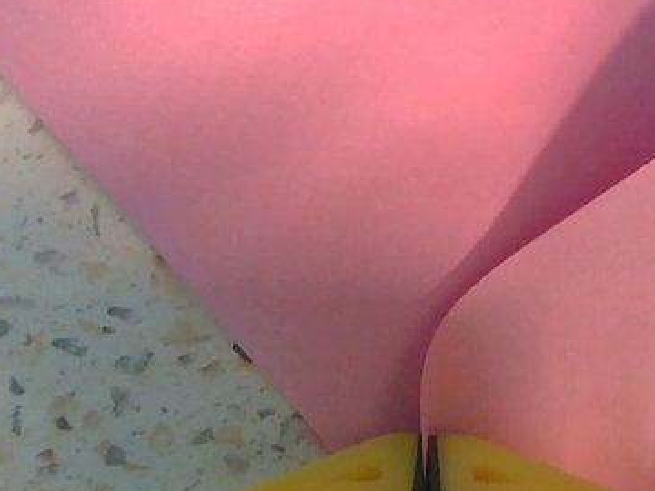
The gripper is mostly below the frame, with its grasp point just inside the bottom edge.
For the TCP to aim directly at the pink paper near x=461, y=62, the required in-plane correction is 0.4 centimetres to the right and 5.0 centimetres up.
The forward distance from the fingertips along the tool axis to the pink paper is 1.7 centimetres.
